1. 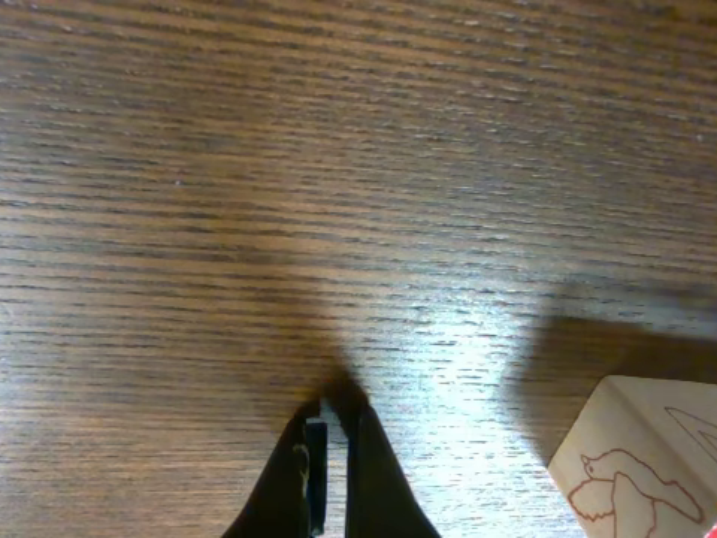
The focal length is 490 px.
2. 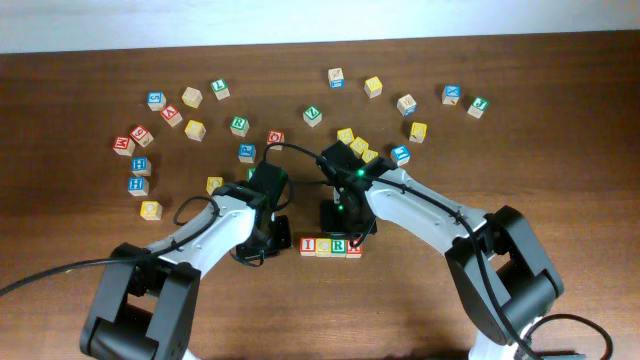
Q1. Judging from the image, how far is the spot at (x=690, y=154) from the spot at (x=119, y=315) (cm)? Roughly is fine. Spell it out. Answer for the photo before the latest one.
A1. ten centimetres

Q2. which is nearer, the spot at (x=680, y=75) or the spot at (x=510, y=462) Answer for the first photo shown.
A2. the spot at (x=680, y=75)

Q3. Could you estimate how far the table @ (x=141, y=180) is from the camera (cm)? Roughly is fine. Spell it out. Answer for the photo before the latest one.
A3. seven centimetres

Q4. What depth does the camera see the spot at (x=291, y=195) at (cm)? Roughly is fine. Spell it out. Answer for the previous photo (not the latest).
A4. seven centimetres

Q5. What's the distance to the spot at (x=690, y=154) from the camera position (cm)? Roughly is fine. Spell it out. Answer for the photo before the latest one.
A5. eight centimetres

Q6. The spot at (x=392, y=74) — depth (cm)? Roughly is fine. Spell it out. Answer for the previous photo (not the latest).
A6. seven centimetres

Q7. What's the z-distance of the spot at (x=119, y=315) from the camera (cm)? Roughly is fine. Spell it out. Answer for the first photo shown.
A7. eight centimetres

